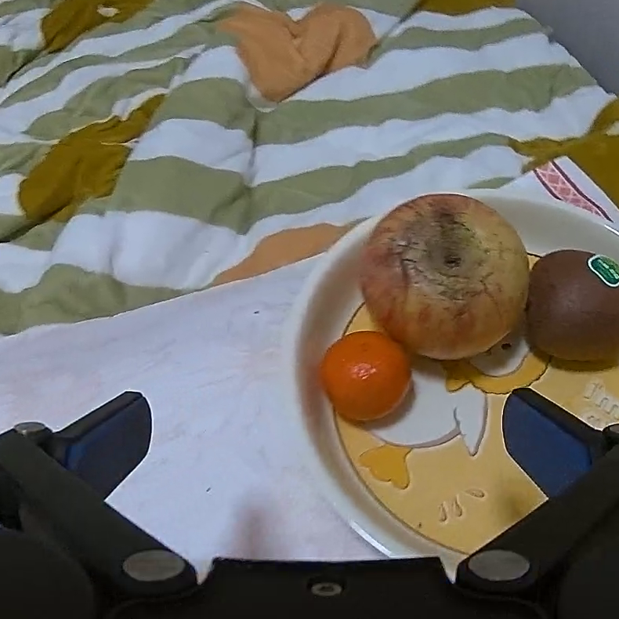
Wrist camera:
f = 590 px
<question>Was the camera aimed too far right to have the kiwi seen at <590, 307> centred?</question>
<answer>No</answer>
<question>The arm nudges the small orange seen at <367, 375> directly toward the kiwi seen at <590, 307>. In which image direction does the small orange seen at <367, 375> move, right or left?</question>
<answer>Right</answer>
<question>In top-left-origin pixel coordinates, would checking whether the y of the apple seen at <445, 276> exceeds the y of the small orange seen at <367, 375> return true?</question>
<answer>No</answer>
